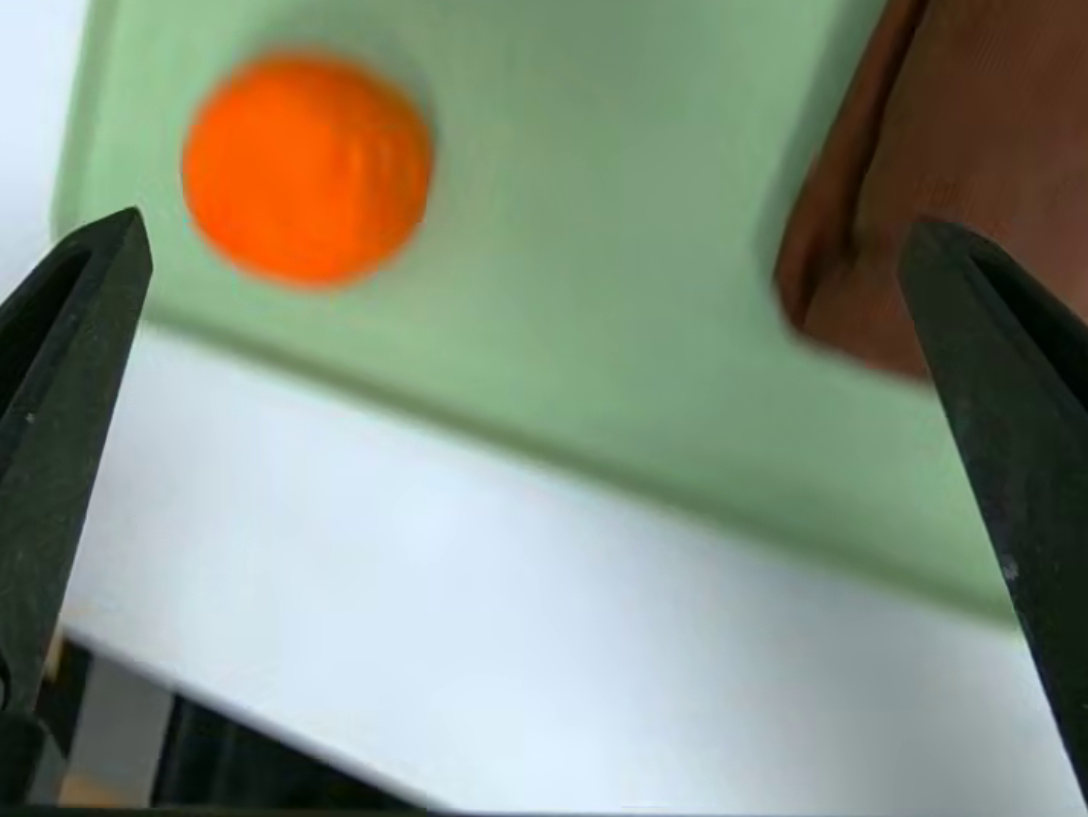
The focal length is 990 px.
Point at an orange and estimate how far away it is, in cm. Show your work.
Position in the image: (308, 151)
Edge pixels: (198, 116), (416, 225)
Span in the image = √((416 - 198)² + (225 - 116)²) = 244 px
Actual span ≈ 7.2 cm
Distance from the camera = focal length × actual span / span in the image = 990 × 7.2 / 244 = 29.2 cm
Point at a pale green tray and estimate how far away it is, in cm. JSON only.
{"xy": [619, 22], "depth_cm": 31.6}
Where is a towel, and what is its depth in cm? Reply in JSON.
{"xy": [1073, 14], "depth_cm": 22.5}
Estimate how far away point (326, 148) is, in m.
0.280
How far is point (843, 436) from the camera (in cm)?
30.5
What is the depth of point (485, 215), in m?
0.336
